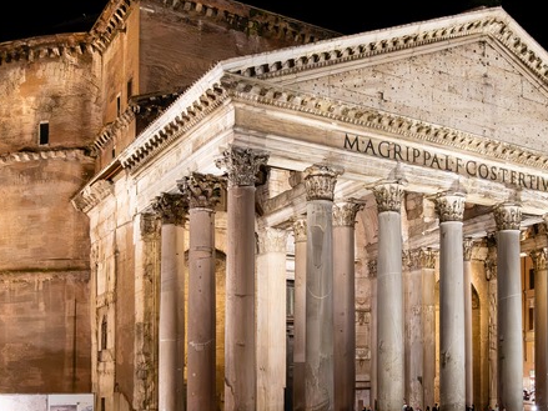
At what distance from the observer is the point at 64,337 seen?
29.3m

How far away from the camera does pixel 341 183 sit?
22.1 m

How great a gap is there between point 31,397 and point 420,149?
11583mm

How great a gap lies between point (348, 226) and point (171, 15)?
863 cm

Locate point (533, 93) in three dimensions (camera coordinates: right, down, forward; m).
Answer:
(6.93, -3.01, 24.21)

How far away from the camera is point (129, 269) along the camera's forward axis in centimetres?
2537

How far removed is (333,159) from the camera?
20332 mm

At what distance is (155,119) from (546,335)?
44.8ft

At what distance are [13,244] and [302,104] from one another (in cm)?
1421

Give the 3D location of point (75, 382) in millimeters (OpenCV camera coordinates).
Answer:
(-6093, 5466, 28957)

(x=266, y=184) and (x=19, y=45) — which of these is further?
(x=19, y=45)

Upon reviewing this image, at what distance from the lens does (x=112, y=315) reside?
86.9ft

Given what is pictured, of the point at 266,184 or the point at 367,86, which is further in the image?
the point at 266,184

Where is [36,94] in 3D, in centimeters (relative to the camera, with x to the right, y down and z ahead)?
(-772, -363, 3092)

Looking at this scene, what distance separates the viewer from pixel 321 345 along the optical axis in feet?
64.0

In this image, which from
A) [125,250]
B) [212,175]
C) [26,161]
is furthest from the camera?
[26,161]

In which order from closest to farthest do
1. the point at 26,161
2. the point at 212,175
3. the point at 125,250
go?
1. the point at 212,175
2. the point at 125,250
3. the point at 26,161

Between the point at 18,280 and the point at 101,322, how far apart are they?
12.4 feet

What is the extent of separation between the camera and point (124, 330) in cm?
2555

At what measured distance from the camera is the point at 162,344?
22080 mm

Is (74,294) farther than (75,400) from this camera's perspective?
Yes

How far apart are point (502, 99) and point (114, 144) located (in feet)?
37.6

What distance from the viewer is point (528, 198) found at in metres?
23.8
